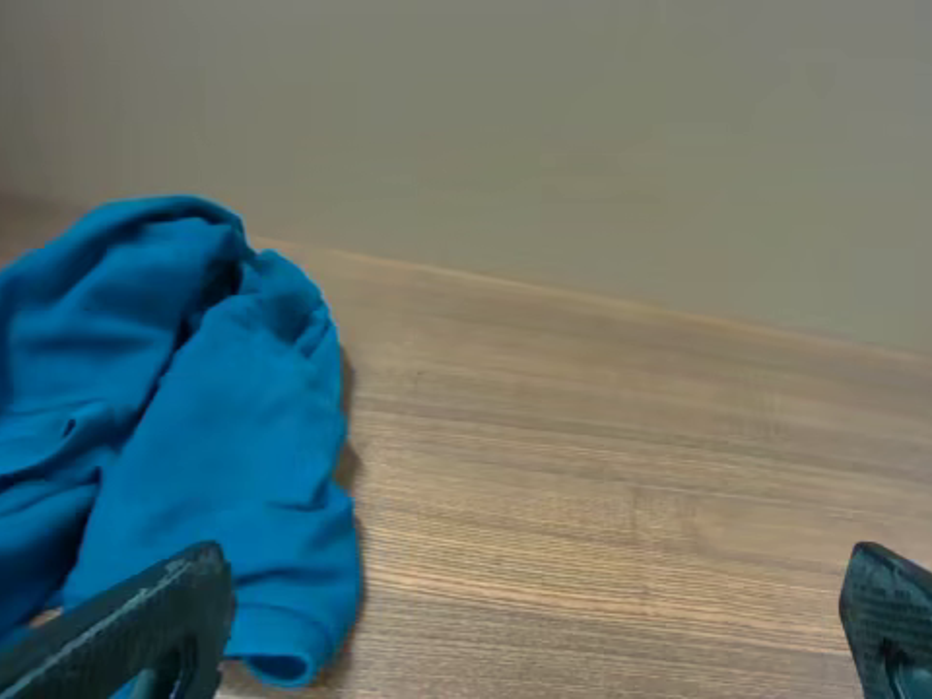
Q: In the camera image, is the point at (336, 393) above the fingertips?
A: Yes.
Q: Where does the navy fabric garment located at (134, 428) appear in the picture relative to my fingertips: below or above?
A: The navy fabric garment located at (134, 428) appears above the fingertips in the picture.
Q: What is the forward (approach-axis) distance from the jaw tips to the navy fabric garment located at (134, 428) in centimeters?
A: Close to 17.9 cm.
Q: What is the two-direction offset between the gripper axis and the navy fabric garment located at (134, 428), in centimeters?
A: Go 19.3 cm left and 9.1 cm down.
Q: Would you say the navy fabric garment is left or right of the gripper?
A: Confirmed: left.
